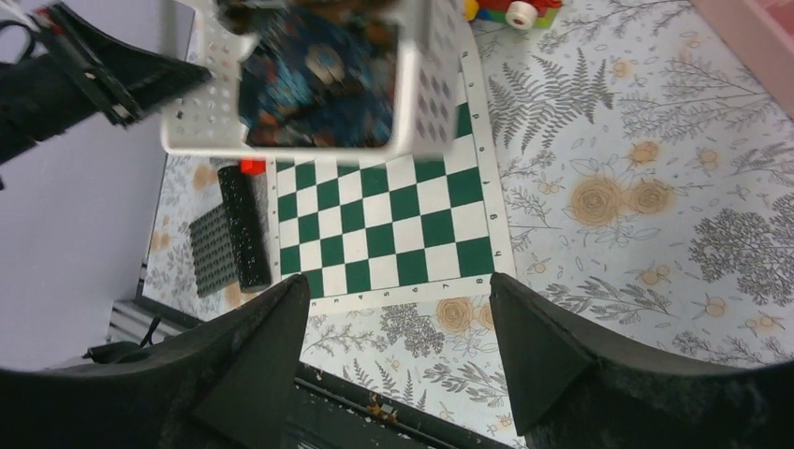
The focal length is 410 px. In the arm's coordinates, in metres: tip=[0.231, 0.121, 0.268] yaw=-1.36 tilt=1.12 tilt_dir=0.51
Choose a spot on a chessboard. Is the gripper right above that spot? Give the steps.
Chessboard: pixel (389, 231)
Where the gripper would land: (553, 286)
Error right in the picture ≈ -0.177 m
Error up in the picture ≈ 0.067 m
Picture right, in the arm's axes = (cos(yaw), sin(yaw)) = (cos(-1.36), sin(-1.36)) = (0.209, -0.978)
Picture up, in the arm's axes = (-sin(yaw), cos(yaw)) = (0.978, 0.209)
Move = error right × picture right + error up × picture up = -0.177 × (0.209, -0.978) + 0.067 × (0.978, 0.209) = (0.029, 0.187) m
Target = tip + move = (0.231, 0.121) + (0.029, 0.187) = (0.260, 0.308) m
Distance to move = √(0.029² + 0.187²) = 0.189 m
Lined up (within 0.02 m)? 0.189 ≥ 0.02, so no
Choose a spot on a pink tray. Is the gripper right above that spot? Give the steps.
Pink tray: pixel (751, 22)
Where the gripper would land: (553, 286)
Error right in the picture ≈ 0.148 m
Error up in the picture ≈ 0.168 m
Picture right, in the arm's axes = (cos(yaw), sin(yaw)) = (cos(-1.36), sin(-1.36)) = (0.209, -0.978)
Picture up, in the arm's axes = (-sin(yaw), cos(yaw)) = (0.978, 0.209)
Move = error right × picture right + error up × picture up = 0.148 × (0.209, -0.978) + 0.168 × (0.978, 0.209) = (0.195, -0.110) m
Target = tip + move = (0.231, 0.121) + (0.195, -0.110) = (0.426, 0.011) m
Distance to move = √(0.195² + (-0.110)²) = 0.224 m
Lined up (within 0.02 m)? 0.224 ≥ 0.02, so no
